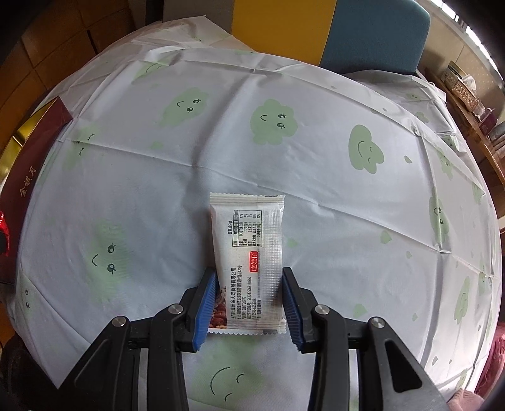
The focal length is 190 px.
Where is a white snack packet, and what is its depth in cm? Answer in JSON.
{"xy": [249, 253], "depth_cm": 11.4}
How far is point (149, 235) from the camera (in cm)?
12.5
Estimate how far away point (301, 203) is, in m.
0.139
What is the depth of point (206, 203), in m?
0.135
